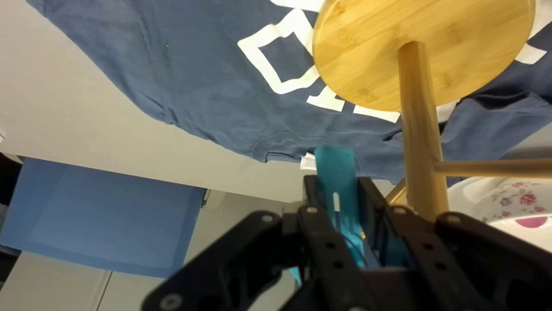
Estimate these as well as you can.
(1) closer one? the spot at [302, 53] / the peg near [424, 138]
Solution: The peg near [424, 138]
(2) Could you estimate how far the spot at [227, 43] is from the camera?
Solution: Approximately 11.7 inches
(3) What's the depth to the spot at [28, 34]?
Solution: Approximately 12.9 inches
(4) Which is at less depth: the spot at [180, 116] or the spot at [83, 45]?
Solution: The spot at [83, 45]
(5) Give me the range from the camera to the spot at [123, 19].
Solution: Approximately 11.4 inches
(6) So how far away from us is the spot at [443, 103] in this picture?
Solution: Approximately 12.1 inches
